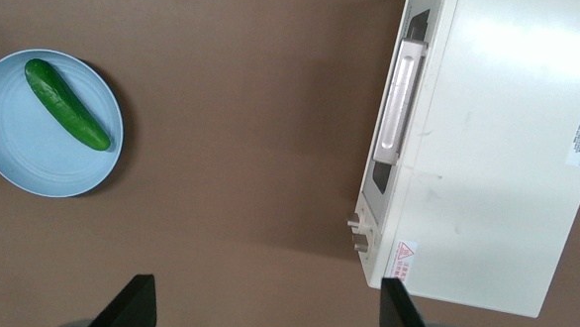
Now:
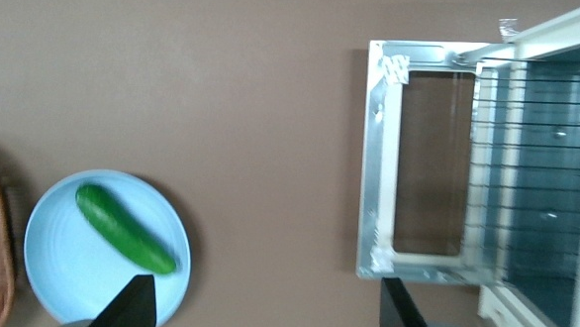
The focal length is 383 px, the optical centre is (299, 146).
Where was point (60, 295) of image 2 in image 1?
[3, 155]
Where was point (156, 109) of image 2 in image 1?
[107, 3]
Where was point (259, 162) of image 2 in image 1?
[193, 65]
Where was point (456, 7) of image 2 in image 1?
out of view
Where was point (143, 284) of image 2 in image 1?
on the gripper
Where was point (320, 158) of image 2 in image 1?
[245, 70]
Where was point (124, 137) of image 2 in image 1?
[75, 24]
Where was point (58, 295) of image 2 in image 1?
[2, 155]
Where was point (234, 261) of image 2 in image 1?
[161, 147]
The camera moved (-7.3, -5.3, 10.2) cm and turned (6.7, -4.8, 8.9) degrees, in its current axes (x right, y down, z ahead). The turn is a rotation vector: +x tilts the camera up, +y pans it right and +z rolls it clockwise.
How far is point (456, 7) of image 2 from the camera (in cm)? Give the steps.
Match in image 1: out of view, so can't triangulate
Estimated depth: about 47.5 cm
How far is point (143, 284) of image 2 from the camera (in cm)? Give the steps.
Match in image 1: it moves with the camera, so can't triangulate
Estimated depth: about 12.8 cm
